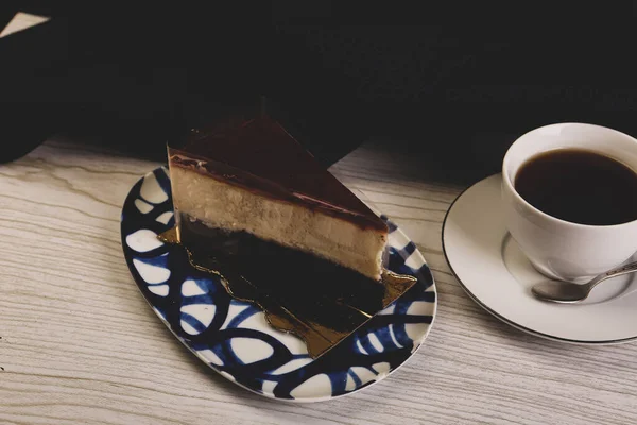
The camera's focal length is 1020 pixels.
camera to the cream colored cake layer seen at column 278, row 222 distance pls
(1) 38 cm
(2) 54 cm
Answer: 2
How far is the spot at pixel column 183, row 80 to the blue and white patterned plate seen at column 246, row 322?
(1) 12 cm
(2) 18 cm
Answer: 2
Along the viewing direction, how far away is the chocolate glaze topping seen at column 268, row 167?
(1) 180 cm
(2) 98 cm
(3) 53 cm
(4) 29 cm
Answer: 3
Which one is deeper in the image, the cheesecake slice seen at column 270, row 197 or the spot at pixel column 183, row 80?
(1) the spot at pixel column 183, row 80
(2) the cheesecake slice seen at column 270, row 197
Answer: 1
